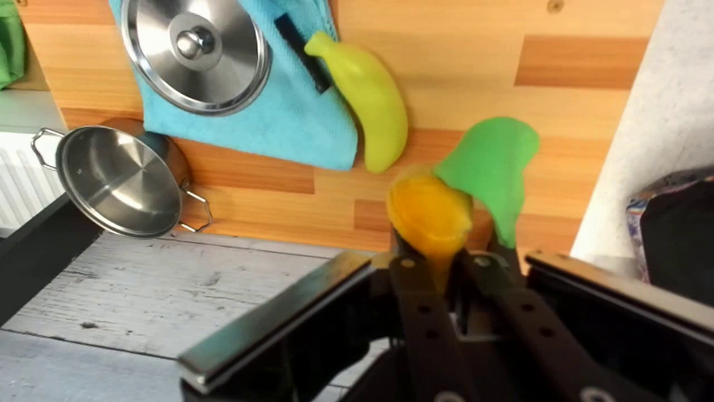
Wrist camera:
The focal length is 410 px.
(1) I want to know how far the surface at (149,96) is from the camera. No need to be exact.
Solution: 281 mm
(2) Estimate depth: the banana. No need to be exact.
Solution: 245 mm
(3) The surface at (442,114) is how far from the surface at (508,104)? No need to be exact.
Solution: 40 mm
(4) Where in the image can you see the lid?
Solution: (190,77)
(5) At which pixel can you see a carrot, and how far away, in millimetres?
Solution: (430,209), 137 mm
